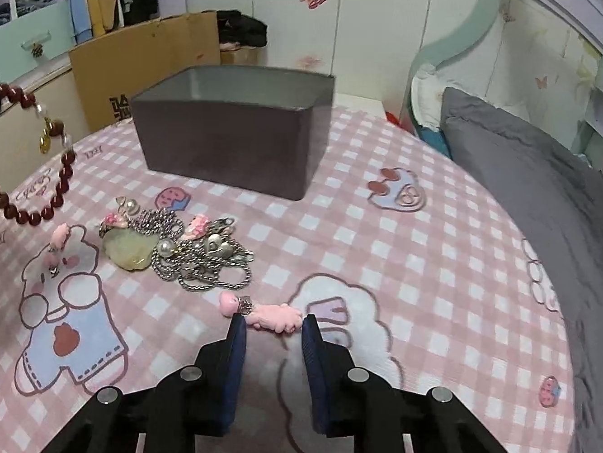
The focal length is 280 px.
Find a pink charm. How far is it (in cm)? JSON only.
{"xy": [196, 228], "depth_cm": 16.7}
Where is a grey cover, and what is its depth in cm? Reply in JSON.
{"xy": [492, 154], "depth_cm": 64.7}
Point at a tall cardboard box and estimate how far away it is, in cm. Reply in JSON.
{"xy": [118, 64], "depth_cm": 60.2}
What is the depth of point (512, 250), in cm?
16.4
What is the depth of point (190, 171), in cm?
20.3
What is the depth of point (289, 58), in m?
1.101
